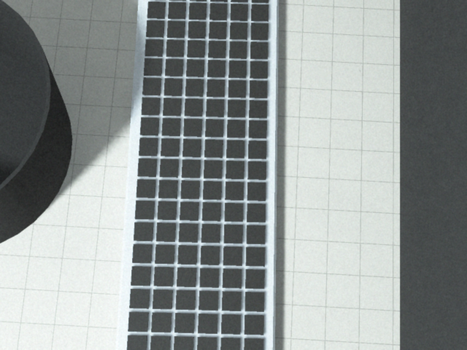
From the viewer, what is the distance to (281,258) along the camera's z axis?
0.742 m

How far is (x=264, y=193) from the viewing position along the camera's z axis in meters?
0.741

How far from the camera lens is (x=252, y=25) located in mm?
789

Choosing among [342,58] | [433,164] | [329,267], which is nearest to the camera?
[433,164]

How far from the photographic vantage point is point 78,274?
0.736m

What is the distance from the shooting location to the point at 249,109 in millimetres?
764

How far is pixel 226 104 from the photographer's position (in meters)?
0.769

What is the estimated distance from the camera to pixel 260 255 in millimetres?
725

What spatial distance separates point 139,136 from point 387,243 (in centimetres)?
23.5

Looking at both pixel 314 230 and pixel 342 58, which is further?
pixel 342 58

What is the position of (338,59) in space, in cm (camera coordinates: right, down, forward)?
(9.7, -10.7, 79.8)

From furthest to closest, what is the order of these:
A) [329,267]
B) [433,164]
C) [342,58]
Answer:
[342,58] → [329,267] → [433,164]

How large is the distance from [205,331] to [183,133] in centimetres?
17.3

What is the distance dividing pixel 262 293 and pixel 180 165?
13.2cm

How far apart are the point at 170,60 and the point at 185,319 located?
232 mm

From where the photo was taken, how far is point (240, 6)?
0.794 metres

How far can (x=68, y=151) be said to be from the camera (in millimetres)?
755

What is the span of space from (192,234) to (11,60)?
0.236 m

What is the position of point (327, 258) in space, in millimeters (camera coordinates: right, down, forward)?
(80, 72, 742)

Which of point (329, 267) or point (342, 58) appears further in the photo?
point (342, 58)

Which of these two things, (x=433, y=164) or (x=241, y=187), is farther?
(x=241, y=187)

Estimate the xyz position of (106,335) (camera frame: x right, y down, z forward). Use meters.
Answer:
(-0.106, 0.134, 0.721)
